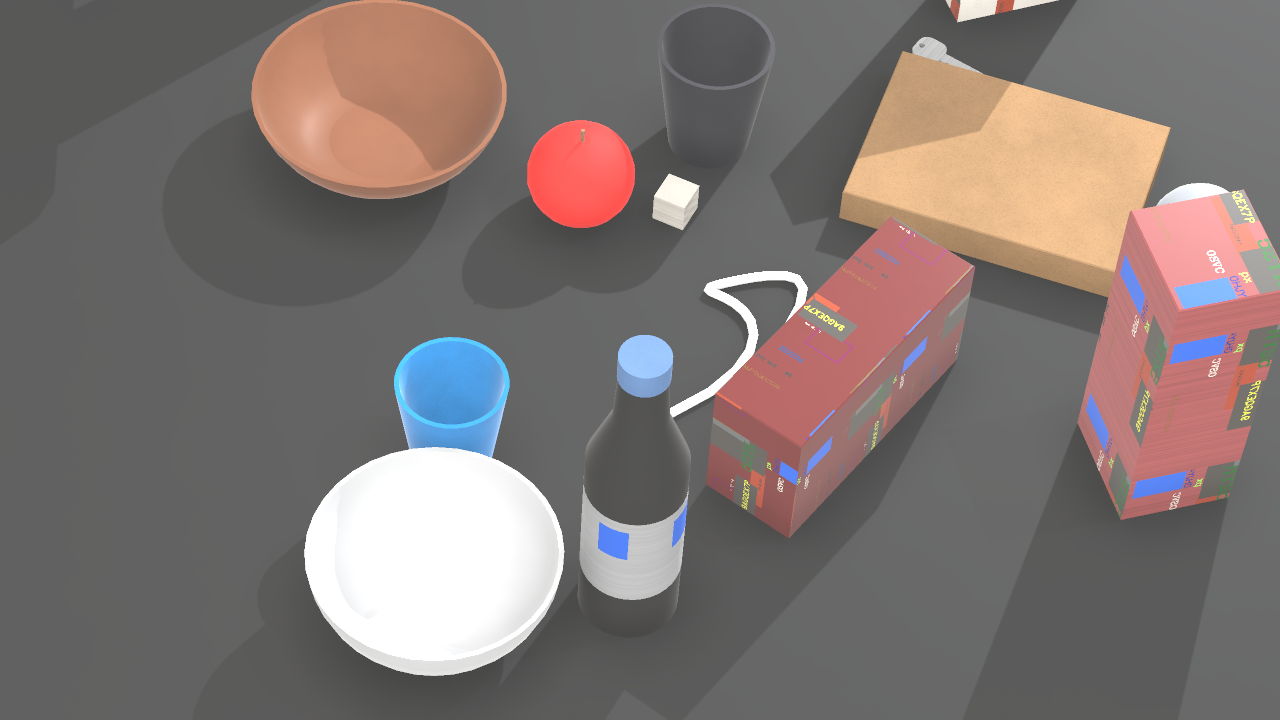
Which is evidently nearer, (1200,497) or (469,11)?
(1200,497)

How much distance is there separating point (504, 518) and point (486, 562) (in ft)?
0.096

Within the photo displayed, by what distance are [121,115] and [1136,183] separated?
0.669 meters

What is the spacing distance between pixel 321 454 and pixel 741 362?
270 millimetres

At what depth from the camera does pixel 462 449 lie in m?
1.967

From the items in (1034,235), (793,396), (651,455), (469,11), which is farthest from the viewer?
(469,11)

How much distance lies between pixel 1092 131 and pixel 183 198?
23.52 inches

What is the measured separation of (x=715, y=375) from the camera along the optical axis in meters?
2.073

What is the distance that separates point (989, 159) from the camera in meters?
2.159

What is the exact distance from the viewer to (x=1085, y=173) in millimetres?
2156

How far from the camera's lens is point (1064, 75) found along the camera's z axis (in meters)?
2.246

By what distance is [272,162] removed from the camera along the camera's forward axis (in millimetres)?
2166

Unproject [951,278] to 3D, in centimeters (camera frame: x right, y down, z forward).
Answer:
(18.9, -5.0, 200.9)

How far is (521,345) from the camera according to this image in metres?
2.081

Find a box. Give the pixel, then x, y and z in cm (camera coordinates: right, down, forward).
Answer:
(838, 376), at (11.8, 1.0, 195.9)

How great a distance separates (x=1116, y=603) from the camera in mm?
1980

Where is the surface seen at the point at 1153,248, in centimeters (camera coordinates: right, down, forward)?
(29.3, -6.4, 188.5)
